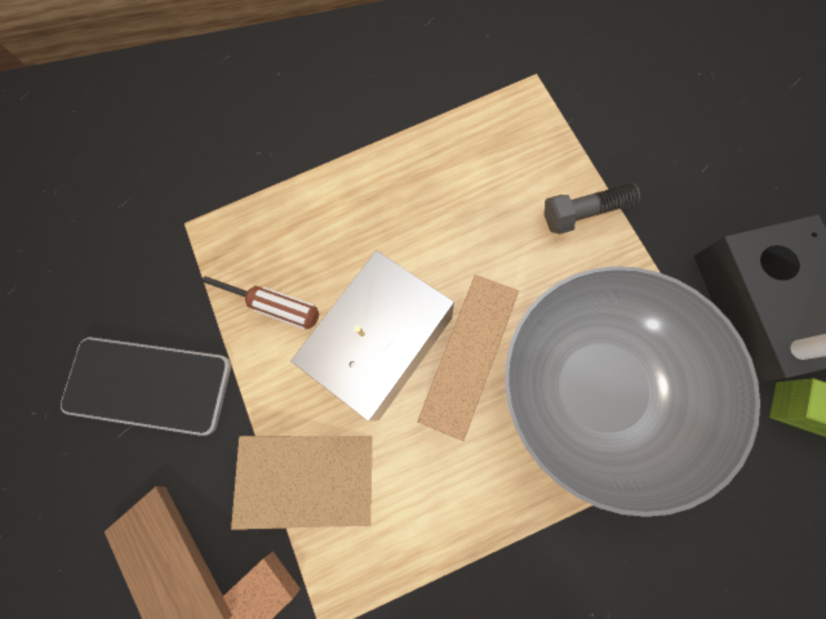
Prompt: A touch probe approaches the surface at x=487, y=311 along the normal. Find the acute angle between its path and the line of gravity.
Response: 0 degrees

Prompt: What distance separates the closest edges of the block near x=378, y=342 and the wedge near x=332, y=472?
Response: 1.3 cm

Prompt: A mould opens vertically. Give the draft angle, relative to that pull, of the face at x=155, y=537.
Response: 79 degrees

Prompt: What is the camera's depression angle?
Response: 76 degrees

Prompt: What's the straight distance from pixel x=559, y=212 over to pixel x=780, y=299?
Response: 17.5 cm

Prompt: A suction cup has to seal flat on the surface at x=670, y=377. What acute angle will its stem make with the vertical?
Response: 33 degrees

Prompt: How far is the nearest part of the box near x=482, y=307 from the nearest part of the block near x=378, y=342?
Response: 0.6 cm

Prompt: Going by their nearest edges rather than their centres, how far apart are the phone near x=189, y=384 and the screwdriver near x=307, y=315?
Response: 4.7 cm

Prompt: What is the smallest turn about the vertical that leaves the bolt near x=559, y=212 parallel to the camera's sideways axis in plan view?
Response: 15 degrees

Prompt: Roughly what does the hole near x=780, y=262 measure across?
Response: 2.9 cm

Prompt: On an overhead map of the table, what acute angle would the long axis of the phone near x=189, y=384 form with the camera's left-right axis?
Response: 8 degrees

